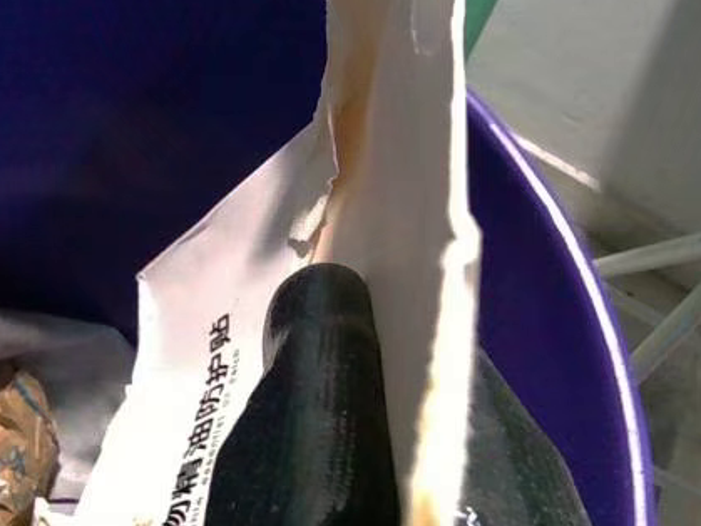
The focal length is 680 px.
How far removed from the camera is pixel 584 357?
7.55 inches

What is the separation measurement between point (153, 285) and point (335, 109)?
92mm

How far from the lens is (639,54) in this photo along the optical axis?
37.33 inches

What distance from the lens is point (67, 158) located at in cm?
26.5

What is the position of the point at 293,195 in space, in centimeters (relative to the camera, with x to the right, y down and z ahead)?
(-1.3, -1.6, 15.8)

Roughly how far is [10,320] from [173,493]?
0.718 feet

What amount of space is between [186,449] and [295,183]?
6.3 cm

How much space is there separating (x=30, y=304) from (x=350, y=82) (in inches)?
9.79

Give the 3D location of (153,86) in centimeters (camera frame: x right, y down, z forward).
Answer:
(-7.3, -6.5, 24.7)

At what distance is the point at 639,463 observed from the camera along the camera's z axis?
16.8 centimetres

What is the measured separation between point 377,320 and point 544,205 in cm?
13.8

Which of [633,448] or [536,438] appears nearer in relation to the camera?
[536,438]

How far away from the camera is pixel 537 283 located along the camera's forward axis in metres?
0.208

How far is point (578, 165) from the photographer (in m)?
1.150

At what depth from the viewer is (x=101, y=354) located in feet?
1.165

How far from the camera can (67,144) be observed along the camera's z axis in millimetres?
260

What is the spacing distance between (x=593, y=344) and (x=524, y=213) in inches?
1.75

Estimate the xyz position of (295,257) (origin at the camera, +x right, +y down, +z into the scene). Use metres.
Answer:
(-0.012, -0.001, 0.149)

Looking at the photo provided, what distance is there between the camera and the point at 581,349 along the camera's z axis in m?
0.193
